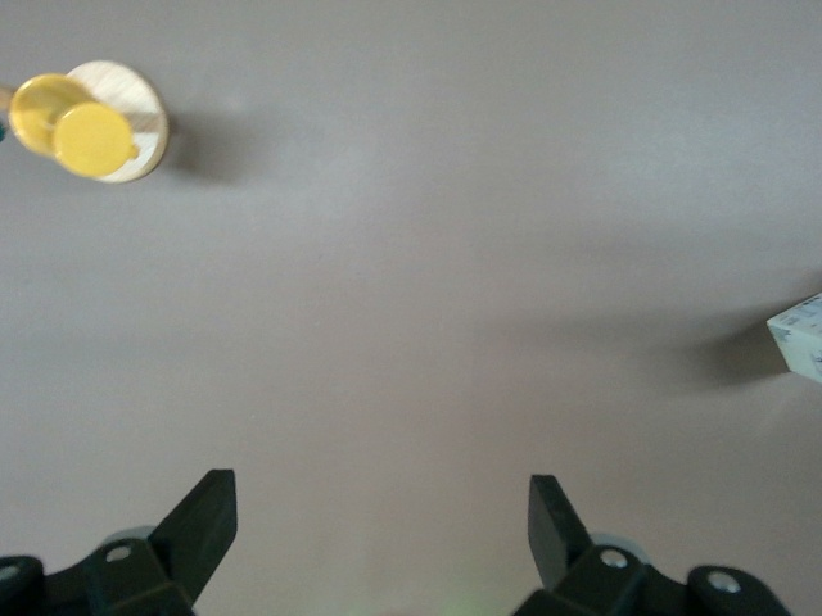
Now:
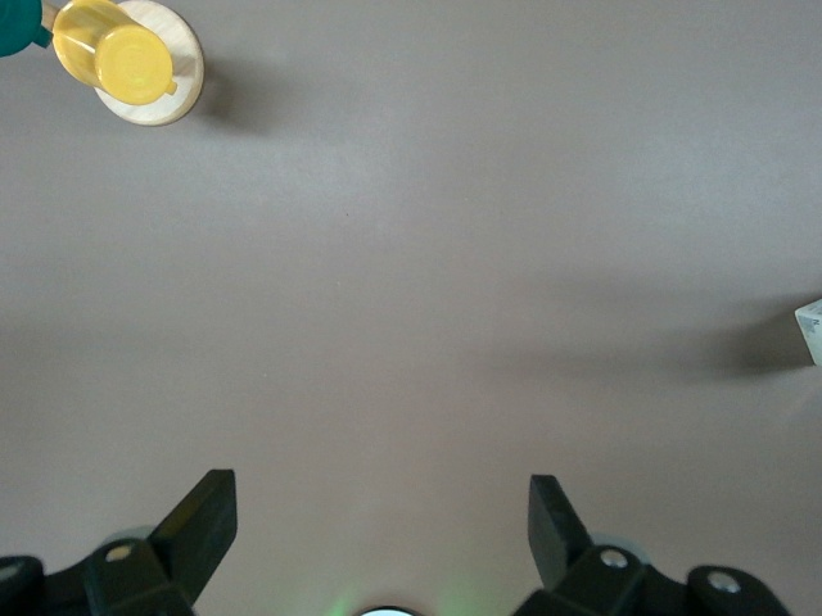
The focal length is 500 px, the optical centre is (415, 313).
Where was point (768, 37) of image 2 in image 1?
[721, 57]
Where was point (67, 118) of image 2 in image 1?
[38, 180]
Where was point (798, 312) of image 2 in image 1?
[770, 322]
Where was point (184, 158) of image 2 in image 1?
[156, 211]
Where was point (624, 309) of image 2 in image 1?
[600, 330]
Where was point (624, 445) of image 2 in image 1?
[610, 461]
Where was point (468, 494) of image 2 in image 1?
[460, 518]
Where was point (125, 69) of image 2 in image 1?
[84, 144]
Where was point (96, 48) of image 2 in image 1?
[55, 125]
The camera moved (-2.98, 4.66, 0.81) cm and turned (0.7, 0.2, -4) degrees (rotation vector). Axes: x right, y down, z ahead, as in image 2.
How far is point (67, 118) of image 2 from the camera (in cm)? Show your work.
Same point in image 1: (38, 180)
Lens distortion: small
With the camera's turn undone = (38, 180) rotated by (-0.7, -0.2, 4) degrees = (47, 160)
Disparity in y = 160 - 118 = 42 px
Pixels from centre = 160 - 313 = -153 px
Depth = (focal length * move down - pixels from centre * move ahead) / disparity = (500 * 4.66 - (-153) * 0.81) / 42 = (2330 - (-123.93)) / 42 = 2453.93 / 42 = 58.4 cm
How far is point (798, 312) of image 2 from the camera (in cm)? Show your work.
Same point in image 1: (770, 322)
Lens distortion: small
With the camera's turn undone = (770, 322) rotated by (-0.7, -0.2, 4) degrees = (766, 353)
Disparity in y = 353 - 312 = 41 px
Pixels from centre = 353 - 313 = 40 px
Depth = (focal length * move down - pixels from centre * move ahead) / disparity = (500 * 4.66 - 40 * 0.81) / 41 = (2330 - 32.4) / 41 = 2297.6 / 41 = 56.0 cm
